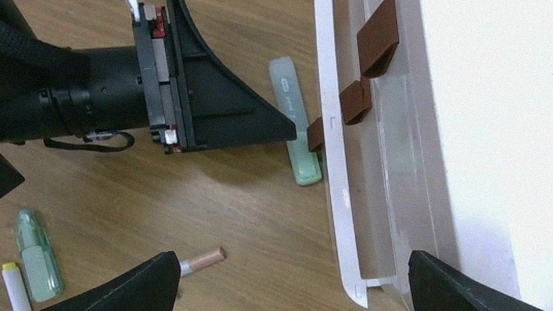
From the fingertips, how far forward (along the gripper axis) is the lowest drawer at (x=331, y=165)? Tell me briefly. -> Roughly 135 mm.
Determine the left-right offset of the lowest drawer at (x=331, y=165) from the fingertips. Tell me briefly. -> 24 mm right or so.
